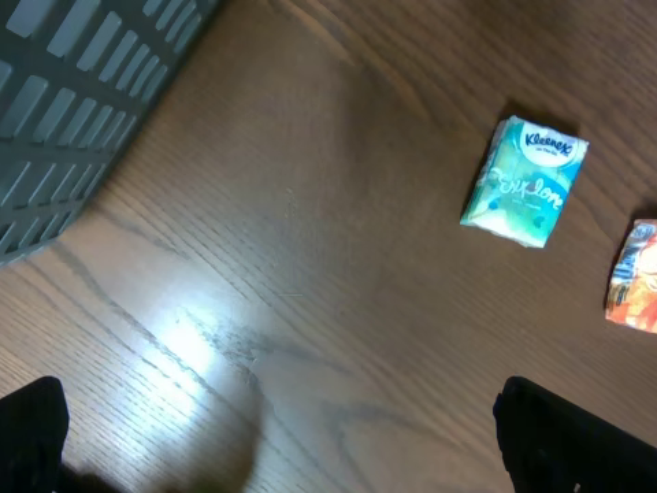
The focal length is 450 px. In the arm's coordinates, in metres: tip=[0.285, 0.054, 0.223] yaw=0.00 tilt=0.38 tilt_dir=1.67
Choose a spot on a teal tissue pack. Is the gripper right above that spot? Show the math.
Teal tissue pack: at (537, 156)
Spot straight below the gripper: (288, 267)
Error right in the picture ~ 0.158 m
Error up in the picture ~ 0.077 m
Picture right, in the arm's axes = (cos(yaw), sin(yaw)) = (cos(0.00), sin(0.00)) = (1.000, 0.000)
Picture up, in the arm's axes = (-sin(yaw), cos(yaw)) = (0.000, 1.000)
Move = error right * picture right + error up * picture up = 0.158 * (1.000, 0.000) + 0.077 * (0.000, 1.000) = (0.158, 0.077) m
Goal = tip + move = (0.285, 0.054) + (0.158, 0.077) = (0.443, 0.131) m
Length of the move = sqrt(0.158**2 + 0.077**2) = 0.176 m
Lined up (within 0.02 m)? 0.176 >= 0.02, so no
